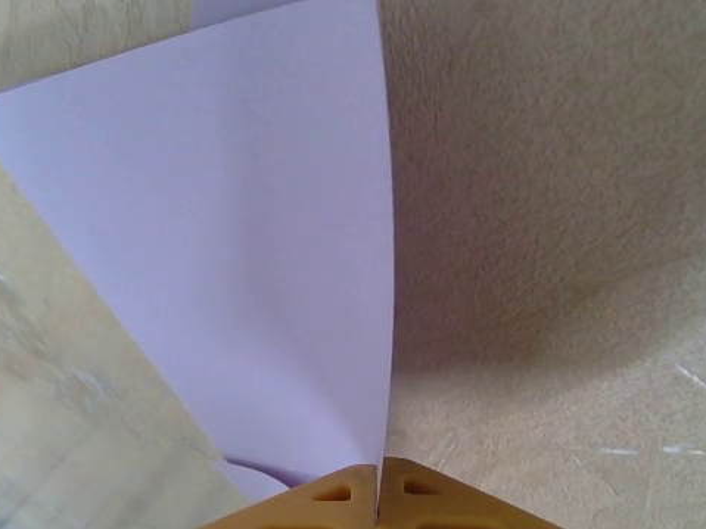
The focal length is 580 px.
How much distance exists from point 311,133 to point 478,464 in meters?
0.073

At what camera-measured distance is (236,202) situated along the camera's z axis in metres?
0.094

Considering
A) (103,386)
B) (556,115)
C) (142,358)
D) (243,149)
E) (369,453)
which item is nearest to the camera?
(556,115)

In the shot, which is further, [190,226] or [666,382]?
[190,226]

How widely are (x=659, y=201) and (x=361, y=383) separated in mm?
66

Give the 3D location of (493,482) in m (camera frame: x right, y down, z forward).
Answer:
(0.028, 0.044, 0.114)

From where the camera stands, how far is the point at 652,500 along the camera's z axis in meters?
0.094

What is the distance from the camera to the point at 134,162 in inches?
3.97

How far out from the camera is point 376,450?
0.126 meters

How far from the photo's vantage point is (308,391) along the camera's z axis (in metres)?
0.123

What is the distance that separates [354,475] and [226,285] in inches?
1.78

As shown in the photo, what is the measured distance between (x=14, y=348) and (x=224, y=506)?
93 mm

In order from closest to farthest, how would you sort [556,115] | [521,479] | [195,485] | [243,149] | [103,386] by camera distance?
[556,115], [243,149], [521,479], [103,386], [195,485]

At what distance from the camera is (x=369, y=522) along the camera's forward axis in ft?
0.230

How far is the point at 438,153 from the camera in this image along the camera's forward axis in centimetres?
7.2

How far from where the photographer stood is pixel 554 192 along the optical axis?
6.7cm

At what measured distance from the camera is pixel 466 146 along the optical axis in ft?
0.228

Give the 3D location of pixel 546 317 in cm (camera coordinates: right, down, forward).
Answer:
(2.7, 0.7, 8.0)

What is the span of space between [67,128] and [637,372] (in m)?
0.101

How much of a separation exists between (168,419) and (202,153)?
0.114 metres

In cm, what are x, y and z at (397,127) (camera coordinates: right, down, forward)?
(0.6, -1.7, 7.2)

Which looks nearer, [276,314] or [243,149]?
[243,149]

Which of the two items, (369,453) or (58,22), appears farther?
(369,453)
